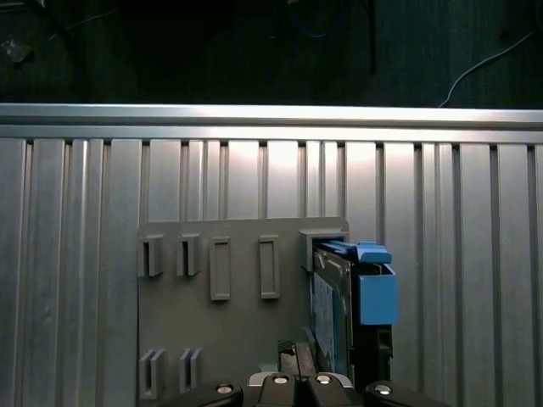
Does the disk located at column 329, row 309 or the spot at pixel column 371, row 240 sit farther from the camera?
The spot at pixel column 371, row 240
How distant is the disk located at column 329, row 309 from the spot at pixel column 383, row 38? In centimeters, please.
~123 cm
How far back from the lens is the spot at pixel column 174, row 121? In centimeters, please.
~34 cm
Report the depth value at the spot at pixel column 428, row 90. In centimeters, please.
~119 cm
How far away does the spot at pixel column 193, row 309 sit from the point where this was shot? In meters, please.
~0.32 m
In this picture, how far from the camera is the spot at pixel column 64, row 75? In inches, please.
~47 in
